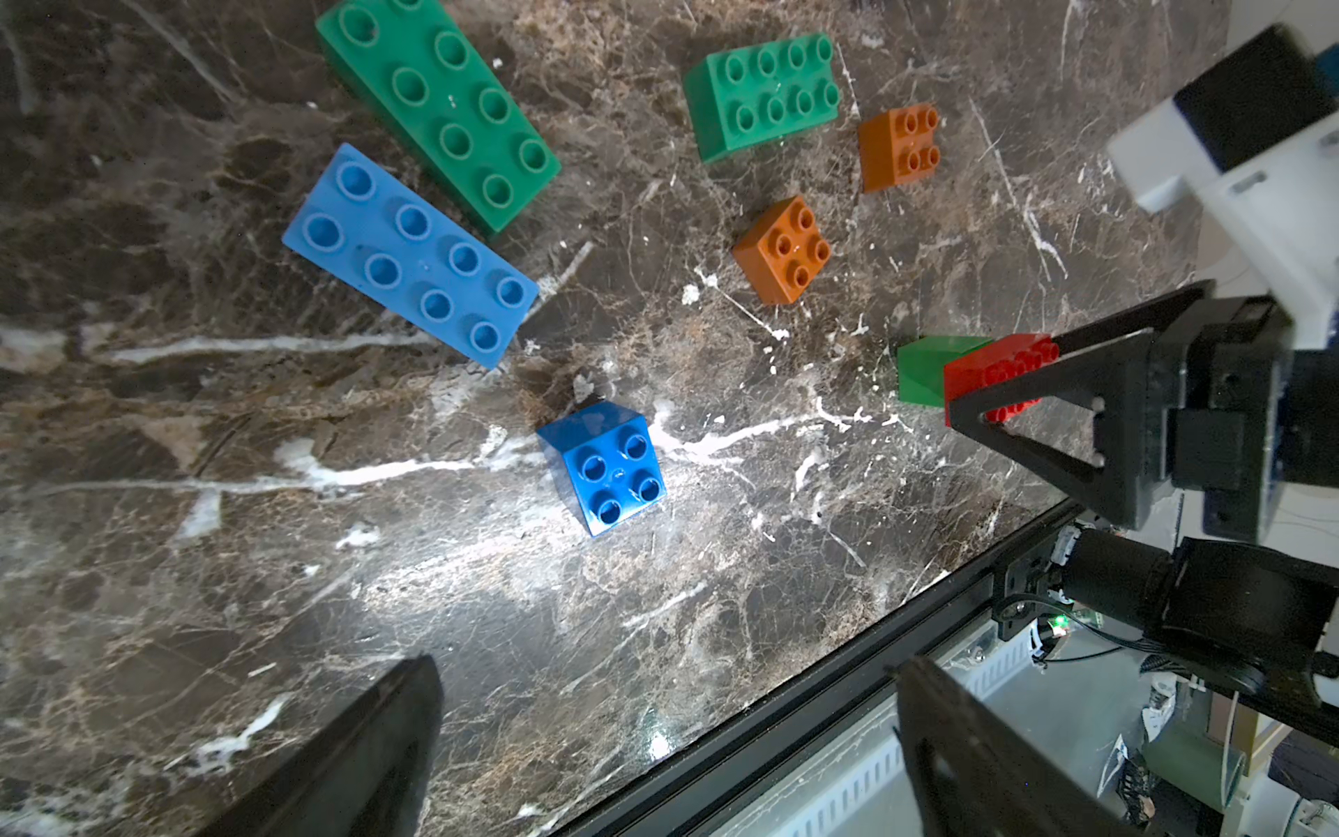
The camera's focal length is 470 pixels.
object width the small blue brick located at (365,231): 3.1 cm
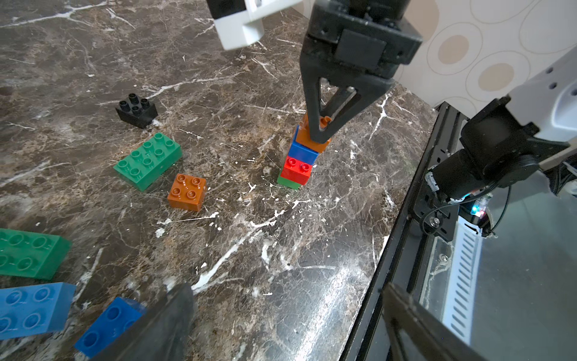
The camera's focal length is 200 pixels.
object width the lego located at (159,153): 3.7 cm
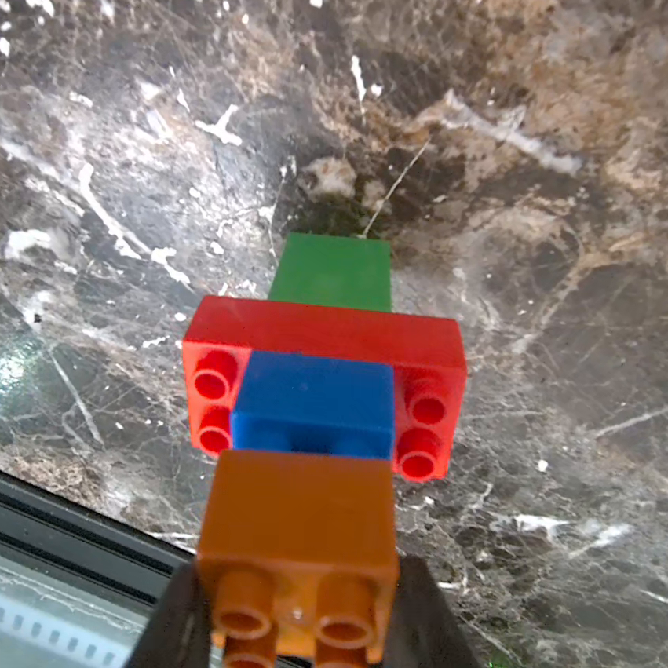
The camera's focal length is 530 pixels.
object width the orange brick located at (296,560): 3.1 cm
